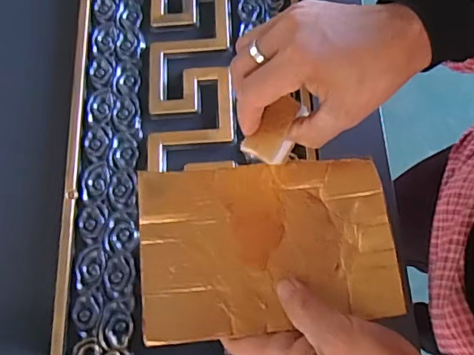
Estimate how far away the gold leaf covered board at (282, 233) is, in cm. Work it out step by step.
Opposite edges: (140, 259), (394, 241)
Actual size ≈ 17.1 cm
Size in pixels = √((394 − 140)² + (259 − 241)²) = 255 px
Focal length ≈ 500 px
Depth = focal length × actual size ÷ size in pixels = 500 × 17.1 ÷ 255 = 33.5 cm
